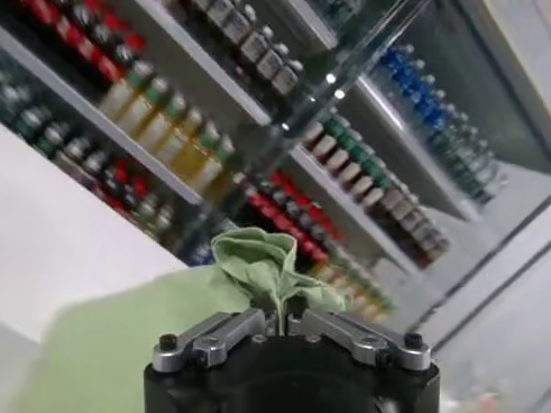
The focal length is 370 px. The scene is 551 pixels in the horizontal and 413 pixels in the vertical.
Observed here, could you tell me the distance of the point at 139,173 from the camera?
133.1cm

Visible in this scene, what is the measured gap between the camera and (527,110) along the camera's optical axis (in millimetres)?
1544

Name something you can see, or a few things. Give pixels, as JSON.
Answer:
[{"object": "shirt", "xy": [262, 264]}]

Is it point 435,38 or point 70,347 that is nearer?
point 70,347

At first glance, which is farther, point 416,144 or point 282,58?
point 416,144

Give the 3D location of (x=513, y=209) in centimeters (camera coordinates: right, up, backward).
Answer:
(106.5, -1.4, -170.7)

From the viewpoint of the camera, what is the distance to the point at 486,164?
1.61 m

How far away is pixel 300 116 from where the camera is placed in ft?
3.84

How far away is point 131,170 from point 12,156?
2.980ft

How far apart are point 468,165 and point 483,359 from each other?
1.98 metres

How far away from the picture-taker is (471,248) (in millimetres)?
1630

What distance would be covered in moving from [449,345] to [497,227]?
1425 millimetres

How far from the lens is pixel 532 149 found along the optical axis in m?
1.66

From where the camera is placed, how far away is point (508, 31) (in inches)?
52.02

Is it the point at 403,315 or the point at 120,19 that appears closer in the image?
the point at 120,19

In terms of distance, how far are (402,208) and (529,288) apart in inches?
73.49

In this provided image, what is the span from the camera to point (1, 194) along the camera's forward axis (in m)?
0.35

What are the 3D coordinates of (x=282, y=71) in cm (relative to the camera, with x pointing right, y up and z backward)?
(2.1, 45.3, -125.4)
